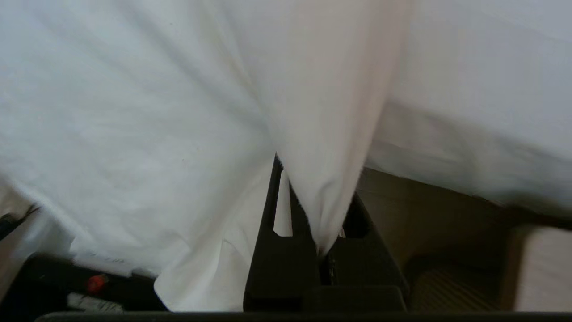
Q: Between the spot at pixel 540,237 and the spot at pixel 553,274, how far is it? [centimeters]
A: The distance is about 2.9 centimeters.
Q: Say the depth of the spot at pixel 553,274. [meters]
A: Roughly 0.221 meters.
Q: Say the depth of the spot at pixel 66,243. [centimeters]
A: Maybe 51.8 centimeters.
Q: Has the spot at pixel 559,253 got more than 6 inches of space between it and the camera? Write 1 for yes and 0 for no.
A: 1
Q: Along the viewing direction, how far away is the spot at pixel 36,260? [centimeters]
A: I'd say 50.8 centimeters.
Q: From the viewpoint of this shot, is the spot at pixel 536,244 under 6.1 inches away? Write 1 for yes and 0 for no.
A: 0
